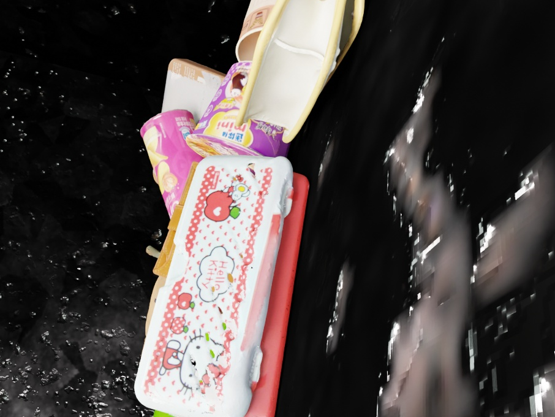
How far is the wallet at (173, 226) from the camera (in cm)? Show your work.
Opposite edges: (197, 164), (153, 272)
True span: about 12.2 cm
Span in the image = sqrt((197 - 153)^2 + (272 - 164)^2) = 117 px
Focal length: about 560 px
Depth = focal length * true span / span in the image = 560 * 12.2 / 117 = 58.4 cm
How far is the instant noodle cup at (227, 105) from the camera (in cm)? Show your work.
Opposite edges: (186, 144), (288, 144)
True span: about 10.8 cm
Span in the image = 288 - 186 = 102 px
Depth = focal length * true span / span in the image = 560 * 10.8 / 102 = 59.3 cm
